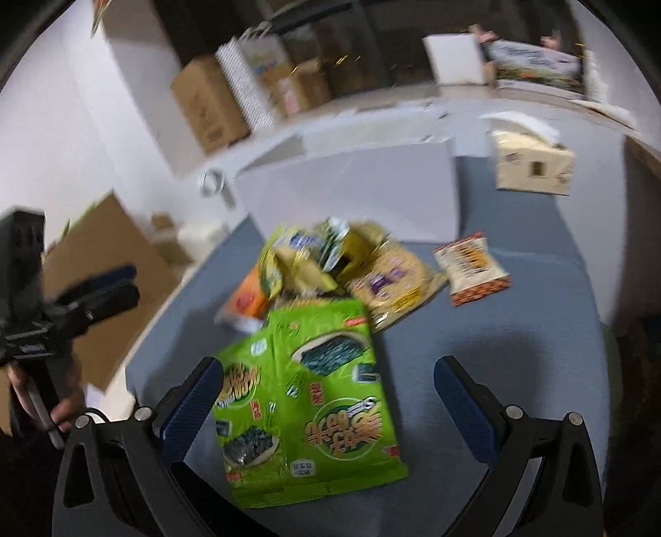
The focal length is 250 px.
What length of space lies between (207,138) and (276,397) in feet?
3.495

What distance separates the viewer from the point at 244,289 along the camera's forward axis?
1.008 ft

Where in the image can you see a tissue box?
(533, 161)

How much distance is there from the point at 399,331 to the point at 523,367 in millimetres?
114

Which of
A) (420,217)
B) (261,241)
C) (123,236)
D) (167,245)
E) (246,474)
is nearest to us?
(246,474)

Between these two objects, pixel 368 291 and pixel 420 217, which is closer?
pixel 368 291

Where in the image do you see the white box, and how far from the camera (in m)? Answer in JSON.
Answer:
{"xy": [351, 190], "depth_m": 0.264}

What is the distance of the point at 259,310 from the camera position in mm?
276

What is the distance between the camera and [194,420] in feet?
0.247

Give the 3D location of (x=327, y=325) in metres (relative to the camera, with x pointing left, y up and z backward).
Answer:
(-0.001, -0.031, -0.195)

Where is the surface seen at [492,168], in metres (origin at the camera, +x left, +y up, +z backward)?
(-0.278, 0.197, -0.325)

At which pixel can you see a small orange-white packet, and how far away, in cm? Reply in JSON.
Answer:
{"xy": [473, 269], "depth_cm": 20.5}

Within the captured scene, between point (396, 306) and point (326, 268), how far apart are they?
7.0cm

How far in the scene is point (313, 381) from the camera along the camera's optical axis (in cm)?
17.3

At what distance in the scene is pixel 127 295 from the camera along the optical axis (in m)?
0.131

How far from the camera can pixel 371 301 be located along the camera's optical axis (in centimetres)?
22.3

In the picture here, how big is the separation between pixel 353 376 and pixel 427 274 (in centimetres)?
11.9

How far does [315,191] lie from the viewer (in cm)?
28.4

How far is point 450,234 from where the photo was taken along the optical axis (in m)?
0.253

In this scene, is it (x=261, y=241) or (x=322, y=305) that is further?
(x=261, y=241)
